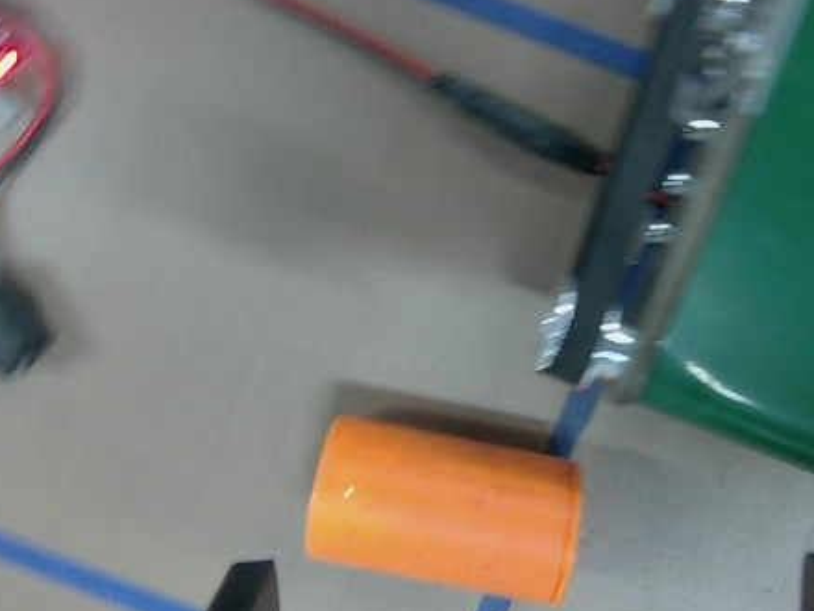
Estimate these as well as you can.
[INFO] range to the orange cylinder located at column 409, row 502: 25.7 cm
[INFO] the orange cylinder located at column 409, row 502 end-to-end length: 8.0 cm
[INFO] the orange cylinder located at column 409, row 502 grasp width: 4.3 cm
